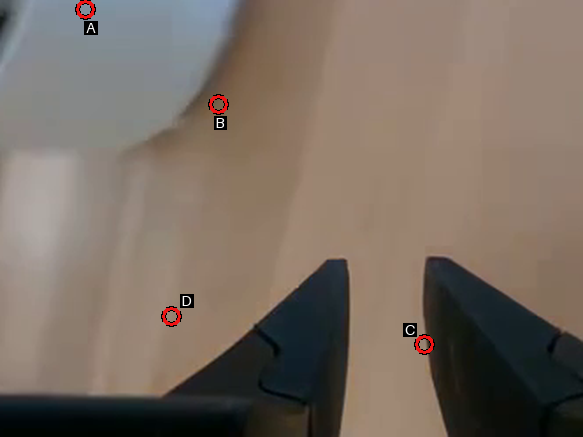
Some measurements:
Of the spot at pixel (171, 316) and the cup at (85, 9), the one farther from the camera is the spot at pixel (171, 316).
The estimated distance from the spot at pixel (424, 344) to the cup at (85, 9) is 14cm.
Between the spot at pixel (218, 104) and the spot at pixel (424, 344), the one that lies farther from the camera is the spot at pixel (218, 104).
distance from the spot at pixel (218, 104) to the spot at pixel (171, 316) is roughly 9cm
